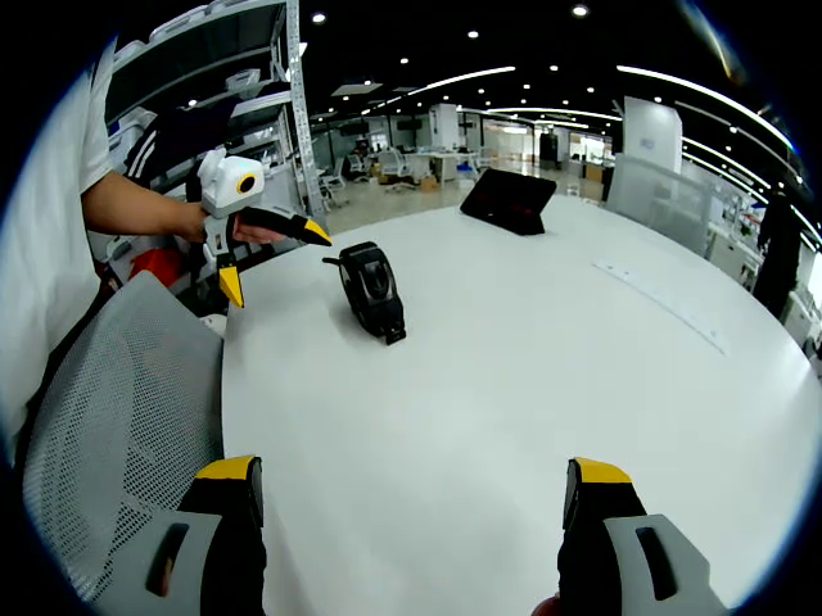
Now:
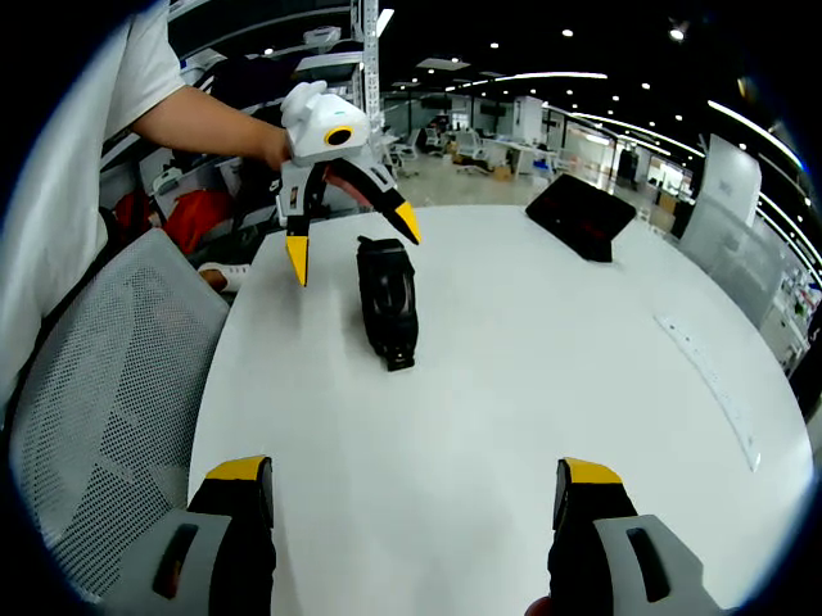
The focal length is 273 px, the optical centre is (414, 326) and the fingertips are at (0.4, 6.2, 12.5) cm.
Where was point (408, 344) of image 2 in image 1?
[397, 321]
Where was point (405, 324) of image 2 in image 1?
[391, 304]
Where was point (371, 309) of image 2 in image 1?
[363, 297]
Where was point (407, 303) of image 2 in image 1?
[390, 287]
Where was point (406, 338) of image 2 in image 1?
[395, 316]
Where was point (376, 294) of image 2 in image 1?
[366, 282]
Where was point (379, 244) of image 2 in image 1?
[357, 247]
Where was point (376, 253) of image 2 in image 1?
[359, 253]
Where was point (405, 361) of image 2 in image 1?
[399, 333]
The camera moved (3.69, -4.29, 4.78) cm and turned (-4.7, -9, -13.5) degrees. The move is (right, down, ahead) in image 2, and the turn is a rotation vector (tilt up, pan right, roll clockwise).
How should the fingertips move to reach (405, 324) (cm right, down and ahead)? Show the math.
In image 1: (391, 304)
Lens distortion: small
Corrected for the turn = (391, 304) rotated by (4.7, 9, 13.5) degrees = (442, 282)
Disparity in y = 282 - 324 = -42 px
Pixels from centre = 282 - 326 = -44 px
Depth = (focal length * move down - pixels from centre * move ahead) / disparity = (273 * (-4.29) - (-44) * 4.78) / (-42) = (-1171.17 - (-210.32)) / (-42) = -960.85 / (-42) = 22.9 cm
Right of the camera = (x - centre x) * depth / focal length = (405 - 414) * 22.9 / 273 = -0.8 cm
Down from the camera = (y - centre y) * depth / focal length = (324 - 326) * 22.9 / 273 = -0.2 cm
Offset = (right, down, depth) - fingertips = (-0.8, -0.2, 22.9) - (0.4, 6.2, 12.5) = (-1.2, -6.4, 10.4) cm
Between the fingers? no
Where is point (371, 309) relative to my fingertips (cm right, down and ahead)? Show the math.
In image 1: (363, 297)
Lens distortion: small
Corrected for the turn = (363, 297) rotated by (4.7, 9, 13.5) degrees = (416, 269)
Disparity in x = 416 - 371 = 45 px
Pixels from centre = 416 - 414 = 2 px
Depth = (focal length * move right - pixels from centre * move ahead) / disparity = (273 * 3.69 - 2 * 4.78) / 45 = (1007.37 - 9.56) / 45 = 997.81 / 45 = 22.2 cm
Right of the camera = (x - centre x) * depth / focal length = (371 - 414) * 22.2 / 273 = -3.5 cm
Down from the camera = (y - centre y) * depth / focal length = (309 - 326) * 22.2 / 273 = -1.4 cm
Offset = (right, down, depth) - fingertips = (-3.5, -1.4, 22.2) - (0.4, 6.2, 12.5) = (-3.9, -7.6, 9.7) cm
Between the fingers? no
